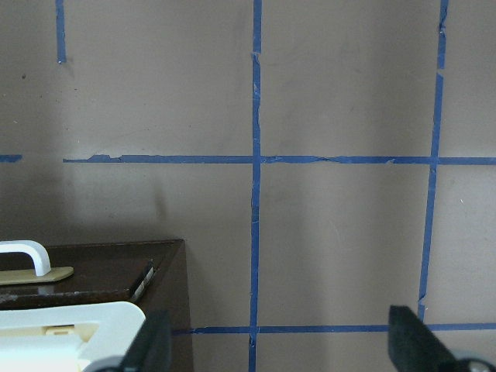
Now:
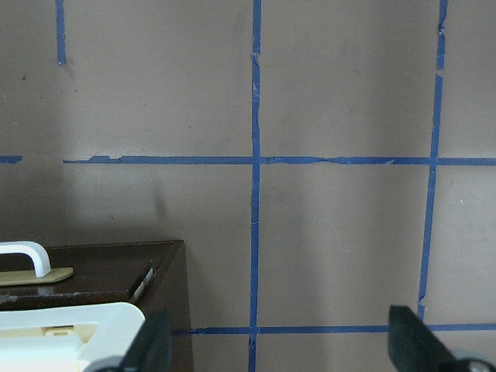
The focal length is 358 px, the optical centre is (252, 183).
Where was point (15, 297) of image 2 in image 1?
[16, 297]
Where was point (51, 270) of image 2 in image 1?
[51, 269]
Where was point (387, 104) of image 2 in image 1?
[387, 103]
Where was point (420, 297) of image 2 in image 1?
[420, 297]
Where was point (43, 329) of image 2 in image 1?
[43, 328]
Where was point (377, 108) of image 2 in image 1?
[378, 107]
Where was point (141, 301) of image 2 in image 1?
[141, 300]
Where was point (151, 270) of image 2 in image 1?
[151, 269]
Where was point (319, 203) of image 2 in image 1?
[320, 202]
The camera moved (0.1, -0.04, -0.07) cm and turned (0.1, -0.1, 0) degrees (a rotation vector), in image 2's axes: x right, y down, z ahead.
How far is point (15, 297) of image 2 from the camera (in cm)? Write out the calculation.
Match in image 1: (16, 297)
Lens distortion: small
Corrected for the turn = (16, 297) rotated by (-0.1, 0.1, 0) degrees = (17, 298)
Disparity in x = 17 - 15 = 2 px, too small to triangulate
Estimated depth ≈ 30.8 cm
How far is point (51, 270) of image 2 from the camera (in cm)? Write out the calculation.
Match in image 1: (51, 269)
Lens distortion: small
Corrected for the turn = (51, 269) rotated by (-0.1, 0.1, 0) degrees = (52, 270)
Disparity in x = 52 - 51 = 1 px, too small to triangulate
Estimated depth ≈ 36.8 cm
